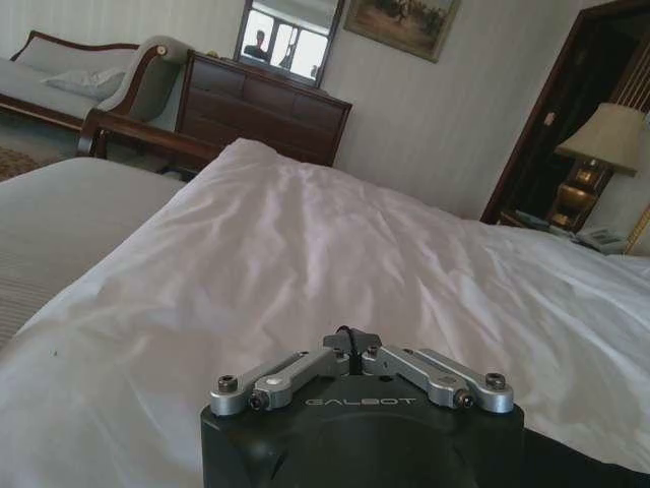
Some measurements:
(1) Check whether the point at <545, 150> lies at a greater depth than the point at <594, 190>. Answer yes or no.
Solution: Yes
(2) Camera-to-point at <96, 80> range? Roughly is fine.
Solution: Approx. 2.5 m
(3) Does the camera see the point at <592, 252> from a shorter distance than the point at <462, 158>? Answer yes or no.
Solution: Yes
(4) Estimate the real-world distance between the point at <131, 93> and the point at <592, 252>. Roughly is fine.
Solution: Approx. 2.6 m
